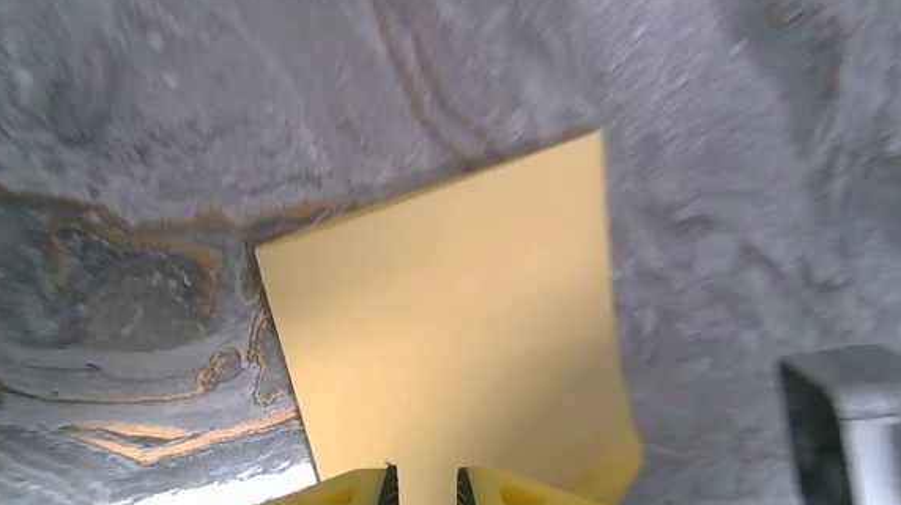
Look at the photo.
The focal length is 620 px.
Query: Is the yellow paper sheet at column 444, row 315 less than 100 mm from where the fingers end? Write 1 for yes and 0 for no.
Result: 1
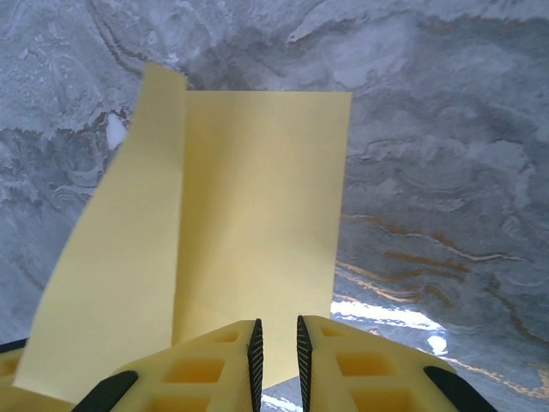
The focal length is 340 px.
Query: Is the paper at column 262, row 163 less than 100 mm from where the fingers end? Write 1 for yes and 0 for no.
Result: 1
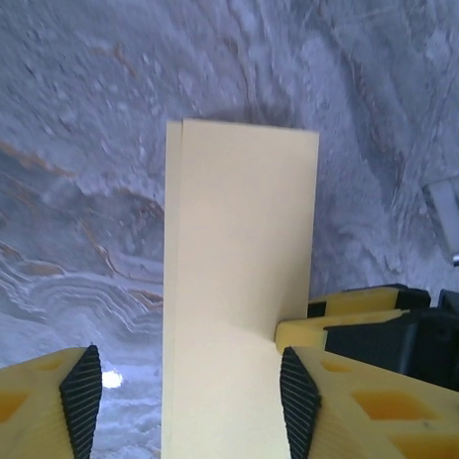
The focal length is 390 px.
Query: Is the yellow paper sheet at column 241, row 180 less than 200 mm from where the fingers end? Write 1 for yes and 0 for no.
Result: 1
